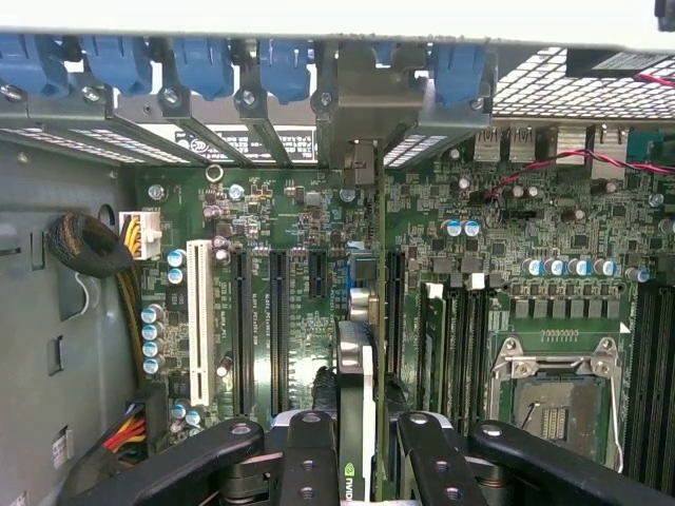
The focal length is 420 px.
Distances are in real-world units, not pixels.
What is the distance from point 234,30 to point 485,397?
22.5 centimetres

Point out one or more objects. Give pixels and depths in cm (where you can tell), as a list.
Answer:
- green motherboard (274, 222): 22.0 cm
- gpu (358, 352)
- CPU socket (559, 394): 23.4 cm

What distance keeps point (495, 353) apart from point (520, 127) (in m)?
0.121

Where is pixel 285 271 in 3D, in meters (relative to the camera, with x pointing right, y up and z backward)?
(-0.027, -0.007, -0.221)

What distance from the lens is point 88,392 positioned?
18.6 cm

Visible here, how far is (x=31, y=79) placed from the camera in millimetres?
97

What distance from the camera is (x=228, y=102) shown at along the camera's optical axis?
0.111m

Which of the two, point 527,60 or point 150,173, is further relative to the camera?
point 150,173

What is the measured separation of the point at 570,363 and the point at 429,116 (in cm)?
18.8

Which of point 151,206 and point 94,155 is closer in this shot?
point 94,155

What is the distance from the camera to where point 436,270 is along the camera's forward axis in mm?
223

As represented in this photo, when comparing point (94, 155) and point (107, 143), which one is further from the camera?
point (94, 155)

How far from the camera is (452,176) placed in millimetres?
221

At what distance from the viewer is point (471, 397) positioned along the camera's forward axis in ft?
0.763

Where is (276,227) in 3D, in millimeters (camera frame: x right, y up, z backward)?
(-32, 16, -221)

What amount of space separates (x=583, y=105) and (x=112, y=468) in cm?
25.1

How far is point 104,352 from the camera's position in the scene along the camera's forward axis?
0.652 ft

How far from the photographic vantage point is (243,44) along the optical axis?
10.3 centimetres
